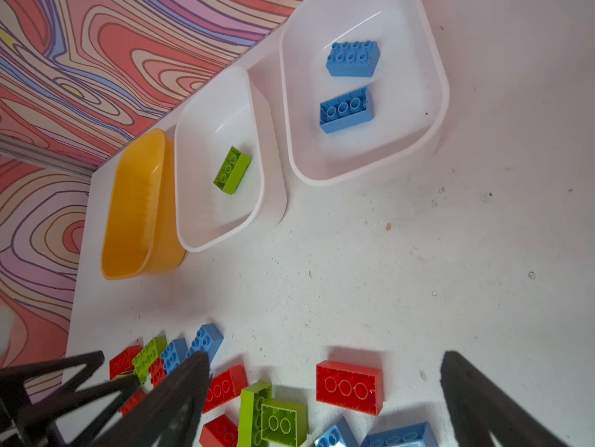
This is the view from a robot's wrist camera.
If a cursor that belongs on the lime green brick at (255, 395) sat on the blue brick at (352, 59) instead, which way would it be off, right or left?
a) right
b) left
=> a
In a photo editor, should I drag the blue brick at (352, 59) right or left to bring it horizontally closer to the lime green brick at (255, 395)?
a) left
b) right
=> a
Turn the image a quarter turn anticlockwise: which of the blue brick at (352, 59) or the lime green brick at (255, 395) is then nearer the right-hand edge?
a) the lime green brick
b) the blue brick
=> a
